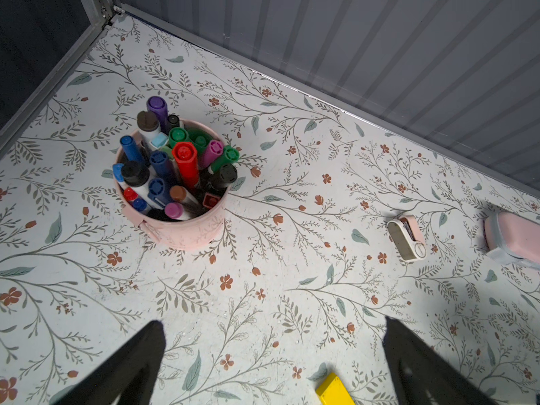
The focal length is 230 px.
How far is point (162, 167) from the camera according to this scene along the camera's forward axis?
0.161 m

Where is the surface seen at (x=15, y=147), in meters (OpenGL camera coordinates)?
(-0.302, 0.061, -0.272)

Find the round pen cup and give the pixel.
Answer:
[187, 231]

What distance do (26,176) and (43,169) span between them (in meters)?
0.017

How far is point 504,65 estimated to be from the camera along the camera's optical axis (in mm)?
341

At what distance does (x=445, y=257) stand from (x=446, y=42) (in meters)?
0.315

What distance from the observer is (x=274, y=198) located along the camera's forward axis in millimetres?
335

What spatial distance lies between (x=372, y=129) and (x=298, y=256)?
0.281 meters

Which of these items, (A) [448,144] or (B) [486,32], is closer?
(B) [486,32]

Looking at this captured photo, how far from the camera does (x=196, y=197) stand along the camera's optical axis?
205 millimetres

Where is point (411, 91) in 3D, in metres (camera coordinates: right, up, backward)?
(0.261, 0.192, -0.415)

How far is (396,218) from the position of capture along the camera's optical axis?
37.8 centimetres

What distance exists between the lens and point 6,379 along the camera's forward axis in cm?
21.0

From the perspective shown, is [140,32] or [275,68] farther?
[275,68]

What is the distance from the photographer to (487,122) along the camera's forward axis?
0.426 metres

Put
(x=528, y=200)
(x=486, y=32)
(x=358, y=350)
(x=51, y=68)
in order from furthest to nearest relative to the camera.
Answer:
(x=528, y=200), (x=51, y=68), (x=486, y=32), (x=358, y=350)

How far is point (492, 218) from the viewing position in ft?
1.327

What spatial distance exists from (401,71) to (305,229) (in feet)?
1.022
